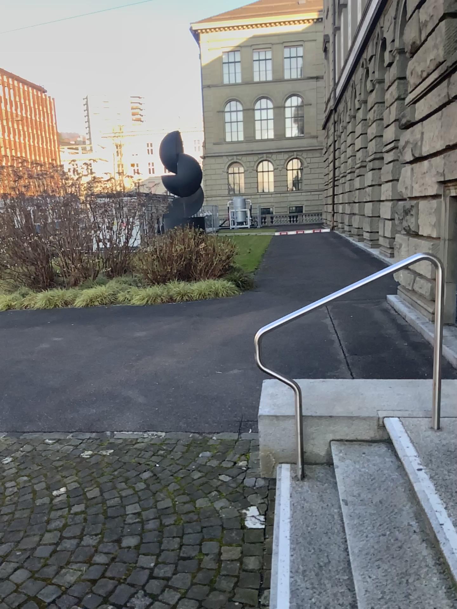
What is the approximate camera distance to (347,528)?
219 cm

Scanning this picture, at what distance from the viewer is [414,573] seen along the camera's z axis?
1.90 meters

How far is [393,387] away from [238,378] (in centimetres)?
190

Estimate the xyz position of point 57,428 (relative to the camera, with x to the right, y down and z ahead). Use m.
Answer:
(-1.37, 1.05, 4.07)

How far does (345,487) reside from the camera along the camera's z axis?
2477 millimetres

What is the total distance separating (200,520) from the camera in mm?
2713

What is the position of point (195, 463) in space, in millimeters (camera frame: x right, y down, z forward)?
(-212, 1091, 3316)

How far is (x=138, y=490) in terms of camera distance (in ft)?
10.0

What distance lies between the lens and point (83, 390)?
4777 mm

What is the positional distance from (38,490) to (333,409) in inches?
74.1

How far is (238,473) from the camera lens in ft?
10.3

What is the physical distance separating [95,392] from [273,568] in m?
2.91

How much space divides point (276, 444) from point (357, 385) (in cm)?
69

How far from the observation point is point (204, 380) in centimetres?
489

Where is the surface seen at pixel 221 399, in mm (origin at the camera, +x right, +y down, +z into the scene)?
(-54, 894, 4434)

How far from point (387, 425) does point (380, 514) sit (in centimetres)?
52

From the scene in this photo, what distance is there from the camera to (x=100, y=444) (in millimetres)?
3711
